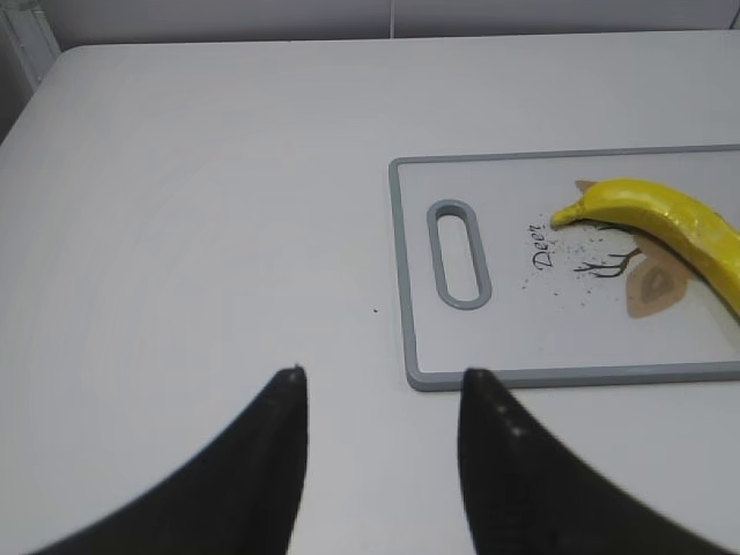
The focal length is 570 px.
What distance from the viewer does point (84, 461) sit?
34.4 cm

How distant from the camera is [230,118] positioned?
0.57 m

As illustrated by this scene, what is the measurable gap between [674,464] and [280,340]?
0.844 ft

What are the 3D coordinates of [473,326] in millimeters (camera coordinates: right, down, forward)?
(70, 46, 394)

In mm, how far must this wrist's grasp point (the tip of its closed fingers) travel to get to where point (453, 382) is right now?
257

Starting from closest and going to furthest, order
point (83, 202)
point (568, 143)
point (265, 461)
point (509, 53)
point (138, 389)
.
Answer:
point (265, 461) < point (138, 389) < point (83, 202) < point (568, 143) < point (509, 53)

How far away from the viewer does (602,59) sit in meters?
0.62

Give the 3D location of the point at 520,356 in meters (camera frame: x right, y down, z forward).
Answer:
(0.098, 0.064, 0.379)

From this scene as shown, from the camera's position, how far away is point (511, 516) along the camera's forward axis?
3.20 inches

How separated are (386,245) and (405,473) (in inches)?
7.07

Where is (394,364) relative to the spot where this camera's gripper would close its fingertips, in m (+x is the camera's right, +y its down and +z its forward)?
(0.012, 0.038, 0.262)

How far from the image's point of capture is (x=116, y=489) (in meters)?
0.33

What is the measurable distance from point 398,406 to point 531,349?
0.321ft

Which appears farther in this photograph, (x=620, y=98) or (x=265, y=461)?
(x=620, y=98)

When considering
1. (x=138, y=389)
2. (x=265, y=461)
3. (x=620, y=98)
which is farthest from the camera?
(x=620, y=98)

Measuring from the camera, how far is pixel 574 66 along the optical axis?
60.9 centimetres

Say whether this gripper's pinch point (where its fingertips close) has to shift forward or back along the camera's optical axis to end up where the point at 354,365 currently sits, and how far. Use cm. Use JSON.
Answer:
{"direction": "forward", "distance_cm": 26.2}

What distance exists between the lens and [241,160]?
525 millimetres

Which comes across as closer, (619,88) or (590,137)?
(590,137)

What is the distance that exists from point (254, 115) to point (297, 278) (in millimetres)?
219

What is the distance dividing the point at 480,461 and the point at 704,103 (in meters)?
0.58

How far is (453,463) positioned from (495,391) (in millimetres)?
253

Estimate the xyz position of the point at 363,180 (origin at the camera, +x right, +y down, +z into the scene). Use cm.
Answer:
(-0.8, -7.1, 50.1)

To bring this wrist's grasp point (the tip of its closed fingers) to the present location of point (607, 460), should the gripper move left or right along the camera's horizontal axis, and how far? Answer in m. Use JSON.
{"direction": "right", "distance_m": 0.137}

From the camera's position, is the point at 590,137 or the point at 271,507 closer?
the point at 271,507

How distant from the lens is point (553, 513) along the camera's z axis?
6.9cm

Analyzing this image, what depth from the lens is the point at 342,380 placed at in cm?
37.5
